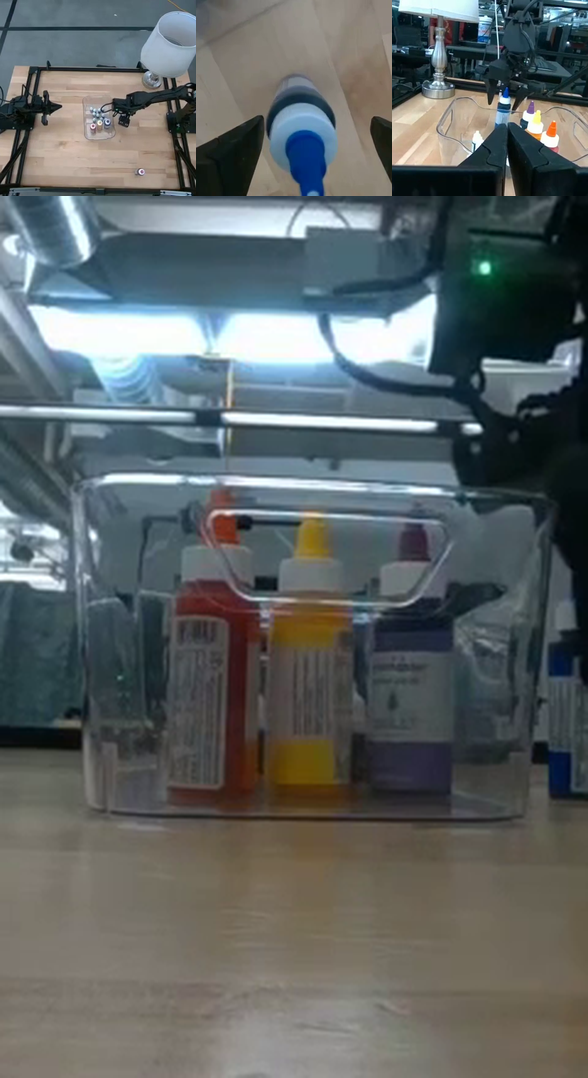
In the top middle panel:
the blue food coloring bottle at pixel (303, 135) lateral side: Left
